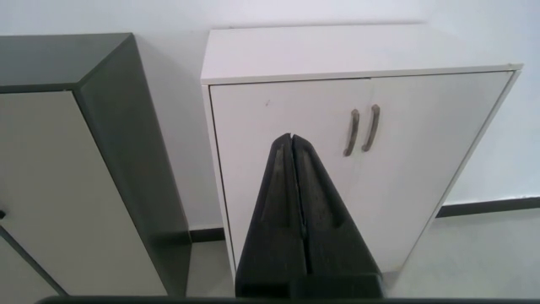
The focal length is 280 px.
Estimate depth: point (487, 251). Answer in centimetres.
101.0 cm
Tell me how far into the scene point (402, 286) sits, measured from the camera. Answer in centimetres.
91.6 cm
distance from camera to point (348, 41)? Answer in centimetres.
53.9 cm
Along the viewing direction, how far away is point (501, 229)? Answer in centimetres.
107.0 cm
i need the depth for point (73, 40)
Answer in centimetres.
54.3 cm
What's the distance from my viewpoint to point (6, 165)? Answer in centimetres.
44.4 cm
How far away does point (505, 29) sit from the point where this was shot? Answer in centimetres.
69.1 cm
